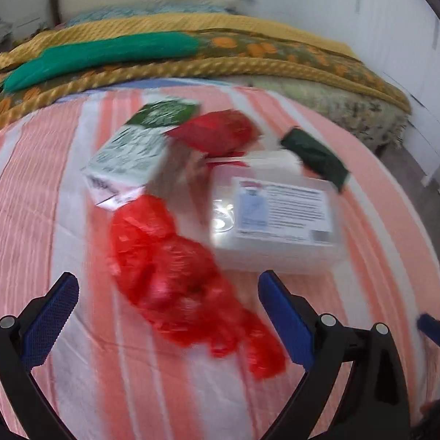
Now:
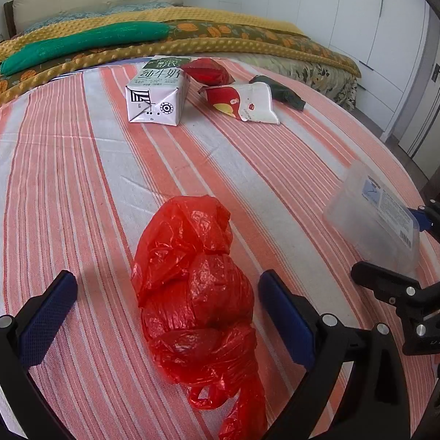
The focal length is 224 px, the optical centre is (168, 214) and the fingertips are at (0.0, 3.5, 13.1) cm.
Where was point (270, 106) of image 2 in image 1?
[293, 189]
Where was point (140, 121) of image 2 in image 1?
[107, 208]
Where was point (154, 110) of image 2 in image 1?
[120, 200]
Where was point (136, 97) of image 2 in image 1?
[96, 184]
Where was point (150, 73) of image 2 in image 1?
[127, 137]
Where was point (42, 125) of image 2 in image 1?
[17, 181]
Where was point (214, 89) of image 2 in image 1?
[218, 164]
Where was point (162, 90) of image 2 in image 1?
[123, 183]
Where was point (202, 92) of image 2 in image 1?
[202, 166]
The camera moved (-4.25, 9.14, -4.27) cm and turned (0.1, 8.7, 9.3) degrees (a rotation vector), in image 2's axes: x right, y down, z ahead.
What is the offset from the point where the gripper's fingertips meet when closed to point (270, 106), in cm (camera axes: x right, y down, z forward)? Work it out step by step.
In image 1: (293, 189)
Lens distortion: too large to triangulate
Estimated depth: about 21.0 cm
Right of the camera: about 11.4 cm
Down from the camera: about -12.0 cm
Offset = (right, down, depth) - fingertips = (11.4, -12.0, 21.0) - (0.0, 3.5, 13.1) = (11.4, -15.5, 7.9) cm
Between the fingers? no
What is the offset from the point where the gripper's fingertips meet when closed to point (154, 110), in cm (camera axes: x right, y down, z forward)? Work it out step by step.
In image 1: (120, 200)
Lens distortion: too large to triangulate
Estimated depth: about 18.3 cm
Right of the camera: about -1.3 cm
Down from the camera: about -9.2 cm
Offset = (right, down, depth) - fingertips = (-1.3, -9.2, 18.3) - (0.0, 3.5, 13.1) = (-1.3, -12.7, 5.2) cm
Between the fingers? no
